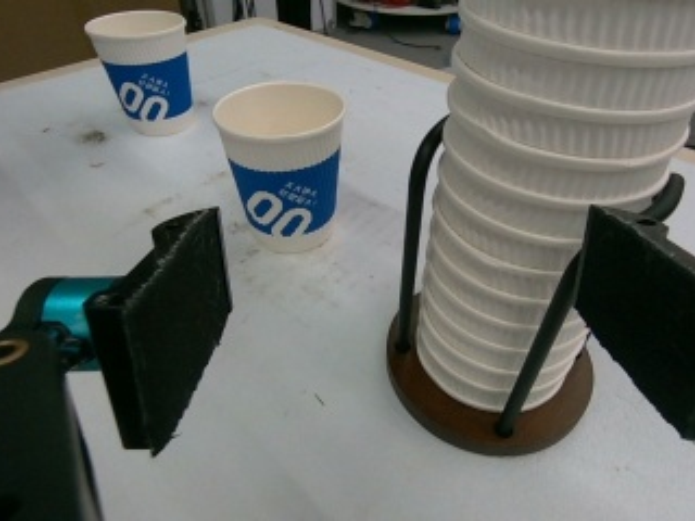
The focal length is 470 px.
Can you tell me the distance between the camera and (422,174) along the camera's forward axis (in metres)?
0.18

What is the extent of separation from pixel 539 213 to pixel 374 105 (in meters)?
0.39

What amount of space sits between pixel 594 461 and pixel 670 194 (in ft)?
0.44

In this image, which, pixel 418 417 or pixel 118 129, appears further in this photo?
pixel 118 129

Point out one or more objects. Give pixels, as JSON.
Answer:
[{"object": "dark wire holder", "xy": [520, 389]}]

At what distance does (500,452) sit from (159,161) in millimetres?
353

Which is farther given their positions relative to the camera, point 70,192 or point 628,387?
point 70,192

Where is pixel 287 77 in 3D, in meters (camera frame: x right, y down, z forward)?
(-0.070, -0.216, 0.558)

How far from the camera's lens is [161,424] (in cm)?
7.9

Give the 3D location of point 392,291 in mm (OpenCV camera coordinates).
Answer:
(28, 20, 294)

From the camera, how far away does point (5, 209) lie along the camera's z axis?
0.36 m

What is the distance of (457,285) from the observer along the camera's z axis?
0.616 ft

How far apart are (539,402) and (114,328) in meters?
0.20

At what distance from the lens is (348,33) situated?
9.149ft

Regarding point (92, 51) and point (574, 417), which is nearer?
point (574, 417)

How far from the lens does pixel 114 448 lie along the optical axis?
0.22 metres

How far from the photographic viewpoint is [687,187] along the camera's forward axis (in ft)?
1.25

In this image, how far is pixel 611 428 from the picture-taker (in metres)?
0.22
